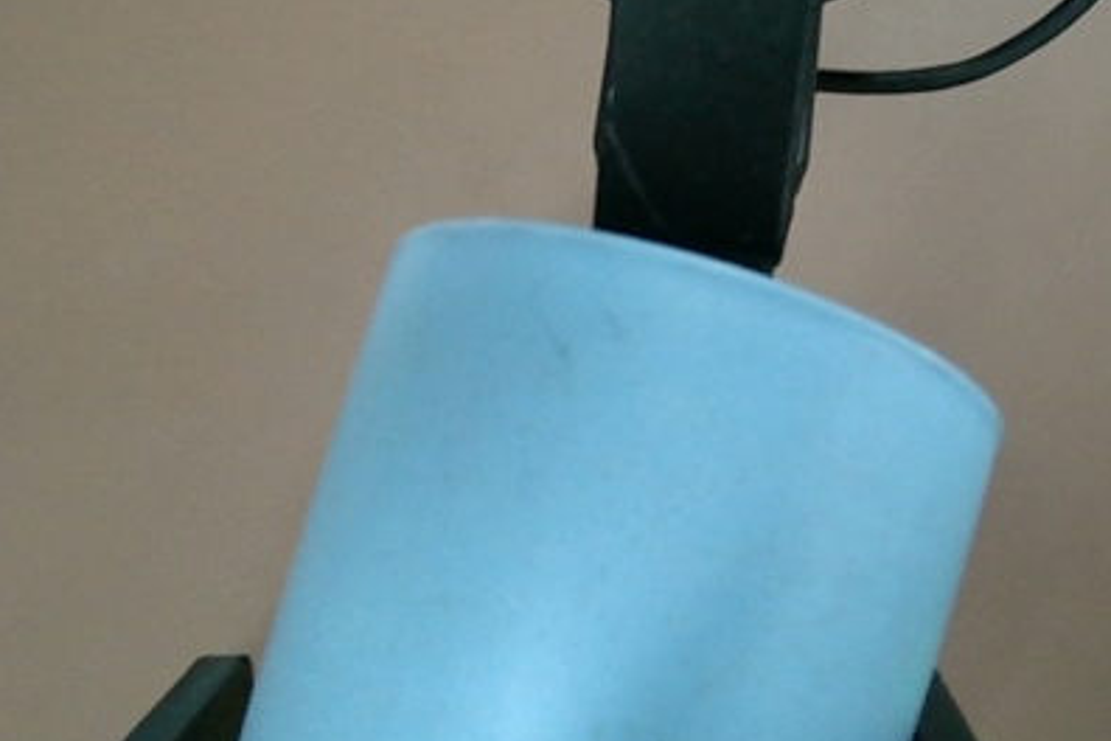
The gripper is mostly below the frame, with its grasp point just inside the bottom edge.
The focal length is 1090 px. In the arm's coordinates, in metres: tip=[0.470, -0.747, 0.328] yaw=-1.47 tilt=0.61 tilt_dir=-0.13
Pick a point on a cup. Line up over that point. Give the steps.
Cup: pixel (627, 618)
Spot straight below the gripper: (563, 729)
Error right in the image ≈ 0.000 m
Error up in the image ≈ 0.001 m
Image right, in the arm's axes = (cos(yaw), sin(yaw)) = (cos(-1.47), sin(-1.47)) = (0.101, -0.995)
Image up, in the arm's axes = (-sin(yaw), cos(yaw)) = (0.995, 0.101)
Move = error right · image right + error up · image up = 0.000 · (0.101, -0.995) + 0.001 · (0.995, 0.101) = (0.001, 0.000) m
Goal = tip + move = (0.470, -0.747) + (0.001, 0.000) = (0.471, -0.747) m
Length of the move = √(0.001² + 0.000²) = 0.001 m
Lined up to begin with (within 0.02 m)? 0.001 < 0.02, so yes
